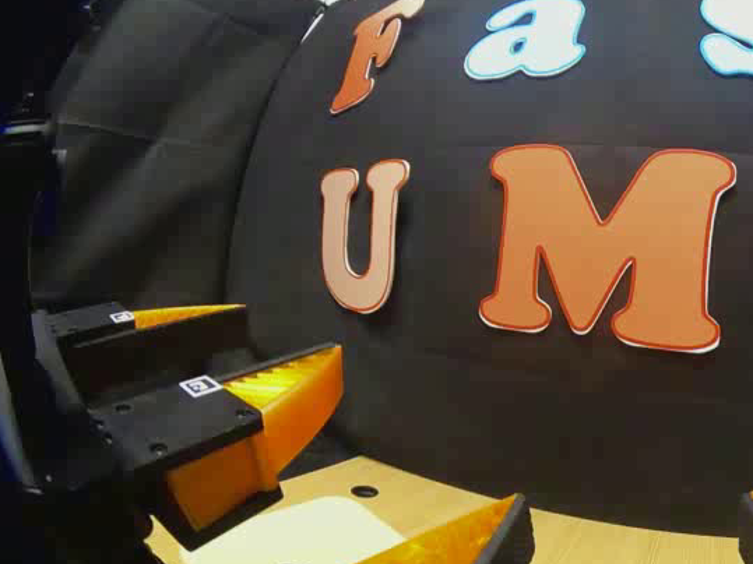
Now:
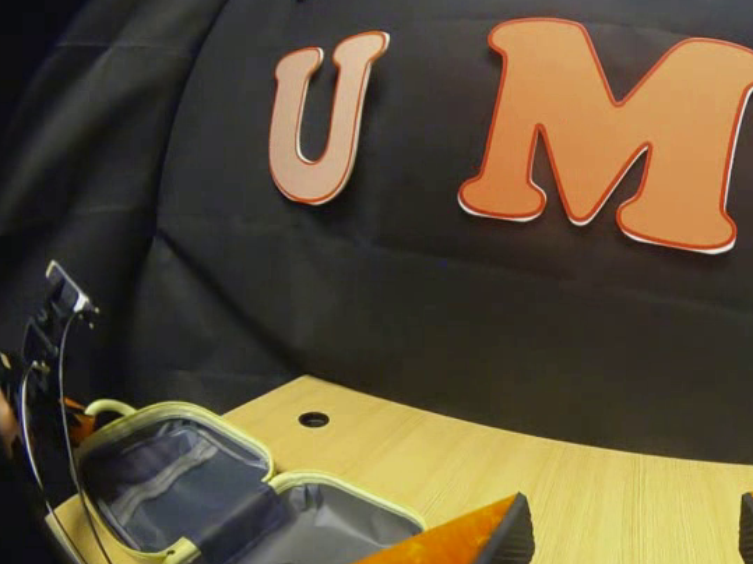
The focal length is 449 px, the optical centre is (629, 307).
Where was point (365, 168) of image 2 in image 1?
[402, 282]
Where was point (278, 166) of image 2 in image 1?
[331, 278]
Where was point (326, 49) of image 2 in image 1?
[360, 171]
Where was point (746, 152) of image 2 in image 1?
[721, 256]
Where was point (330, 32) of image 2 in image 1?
[361, 153]
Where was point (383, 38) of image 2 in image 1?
[404, 166]
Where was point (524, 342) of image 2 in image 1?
[545, 433]
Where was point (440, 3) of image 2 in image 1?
[448, 128]
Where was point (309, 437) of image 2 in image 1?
[359, 505]
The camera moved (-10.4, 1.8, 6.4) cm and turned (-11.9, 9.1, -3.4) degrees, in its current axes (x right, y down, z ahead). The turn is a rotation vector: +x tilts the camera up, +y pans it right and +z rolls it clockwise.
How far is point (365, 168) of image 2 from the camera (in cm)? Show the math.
Same point in image 1: (402, 282)
Lens distortion: too large to triangulate
Depth by eye ≈ 53.6 cm
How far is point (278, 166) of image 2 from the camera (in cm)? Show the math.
Same point in image 1: (331, 278)
Lens distortion: too large to triangulate
Depth by eye ≈ 53.0 cm
